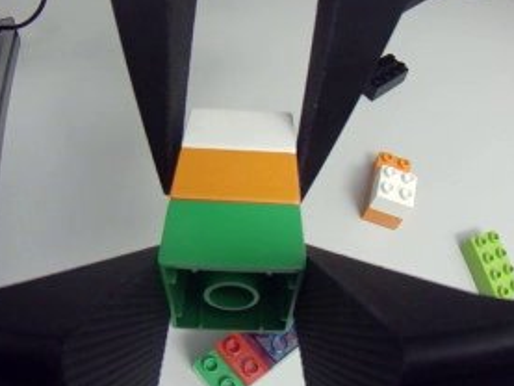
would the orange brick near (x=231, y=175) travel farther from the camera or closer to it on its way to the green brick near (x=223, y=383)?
farther
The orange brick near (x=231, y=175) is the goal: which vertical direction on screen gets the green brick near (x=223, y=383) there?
up
